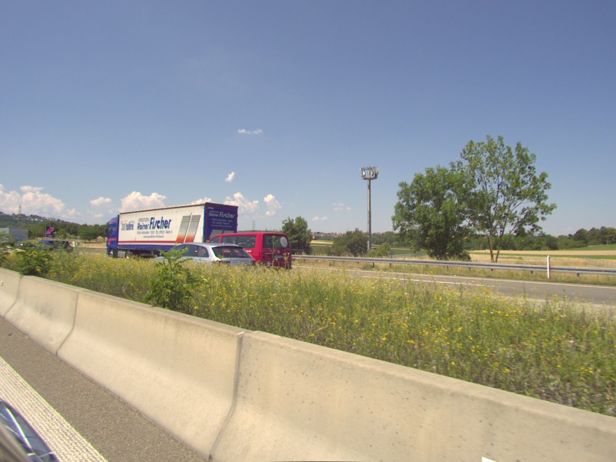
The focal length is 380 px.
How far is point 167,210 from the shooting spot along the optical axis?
1114 inches

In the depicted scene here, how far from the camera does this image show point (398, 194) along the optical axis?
28037 mm

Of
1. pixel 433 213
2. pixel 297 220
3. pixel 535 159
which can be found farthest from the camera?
pixel 297 220

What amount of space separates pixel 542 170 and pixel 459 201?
508 centimetres

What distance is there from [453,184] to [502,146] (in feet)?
13.6

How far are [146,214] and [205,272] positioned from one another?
86.6 feet

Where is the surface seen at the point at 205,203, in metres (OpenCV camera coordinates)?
(-6.61, -1.70, 24.95)

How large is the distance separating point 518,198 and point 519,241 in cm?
260

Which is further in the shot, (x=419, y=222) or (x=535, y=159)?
(x=419, y=222)

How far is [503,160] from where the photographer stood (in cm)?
2360

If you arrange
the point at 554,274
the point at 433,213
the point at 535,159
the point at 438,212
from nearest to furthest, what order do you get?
the point at 554,274 → the point at 535,159 → the point at 433,213 → the point at 438,212

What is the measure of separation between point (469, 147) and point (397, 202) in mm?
6600

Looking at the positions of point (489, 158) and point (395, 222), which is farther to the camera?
point (395, 222)

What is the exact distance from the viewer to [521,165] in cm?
2300

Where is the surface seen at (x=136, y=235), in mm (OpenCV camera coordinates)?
(-13878, 349, 31552)

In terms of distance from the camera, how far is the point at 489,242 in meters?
24.3

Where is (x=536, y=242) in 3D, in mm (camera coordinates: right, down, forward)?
(13569, 677, 22449)

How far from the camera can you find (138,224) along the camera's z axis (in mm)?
31408

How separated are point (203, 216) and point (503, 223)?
18.9m

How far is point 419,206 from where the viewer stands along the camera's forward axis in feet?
85.8

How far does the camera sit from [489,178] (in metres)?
25.6

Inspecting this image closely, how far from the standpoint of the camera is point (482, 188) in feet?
82.7

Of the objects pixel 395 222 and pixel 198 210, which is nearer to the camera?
pixel 198 210
